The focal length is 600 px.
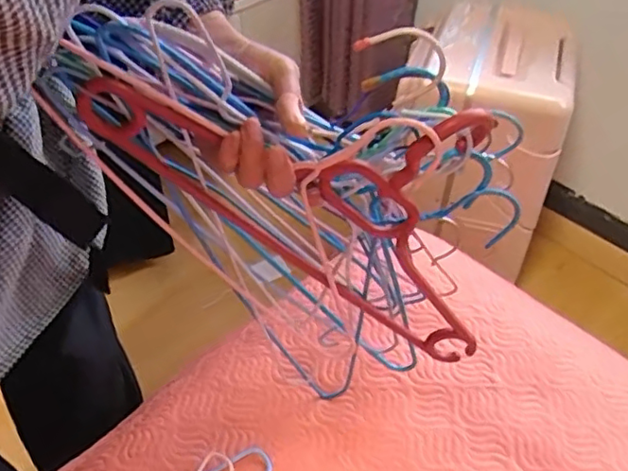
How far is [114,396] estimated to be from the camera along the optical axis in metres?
0.789

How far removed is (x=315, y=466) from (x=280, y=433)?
48 millimetres

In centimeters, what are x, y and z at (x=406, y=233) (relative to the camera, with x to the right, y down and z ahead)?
(6.8, -0.1, 44.7)

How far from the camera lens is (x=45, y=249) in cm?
59.4

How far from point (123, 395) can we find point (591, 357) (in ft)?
1.933

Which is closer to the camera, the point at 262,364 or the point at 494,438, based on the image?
the point at 494,438

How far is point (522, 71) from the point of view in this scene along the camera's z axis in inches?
42.56

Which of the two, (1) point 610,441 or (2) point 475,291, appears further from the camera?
(2) point 475,291

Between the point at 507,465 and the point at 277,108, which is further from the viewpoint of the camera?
the point at 507,465

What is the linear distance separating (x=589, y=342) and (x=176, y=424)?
1.521ft

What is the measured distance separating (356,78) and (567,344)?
1070 millimetres

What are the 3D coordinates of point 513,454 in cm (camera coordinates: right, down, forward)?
(19.0, 21.1, 57.4)

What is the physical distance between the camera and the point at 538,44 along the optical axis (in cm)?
116.1

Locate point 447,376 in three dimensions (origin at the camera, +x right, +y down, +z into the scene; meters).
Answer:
(0.141, 0.151, 0.633)

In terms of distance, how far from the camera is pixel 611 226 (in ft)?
4.529

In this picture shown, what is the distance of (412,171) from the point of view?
16.06 inches

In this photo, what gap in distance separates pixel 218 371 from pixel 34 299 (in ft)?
0.677

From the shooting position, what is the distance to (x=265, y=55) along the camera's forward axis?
0.424 metres

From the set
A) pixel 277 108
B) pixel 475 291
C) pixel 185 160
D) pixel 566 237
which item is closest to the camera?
pixel 277 108

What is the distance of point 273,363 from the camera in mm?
649

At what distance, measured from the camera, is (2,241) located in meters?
0.519

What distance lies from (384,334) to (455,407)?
112mm

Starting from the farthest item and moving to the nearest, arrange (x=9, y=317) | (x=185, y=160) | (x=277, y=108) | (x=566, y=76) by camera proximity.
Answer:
(x=566, y=76)
(x=9, y=317)
(x=185, y=160)
(x=277, y=108)
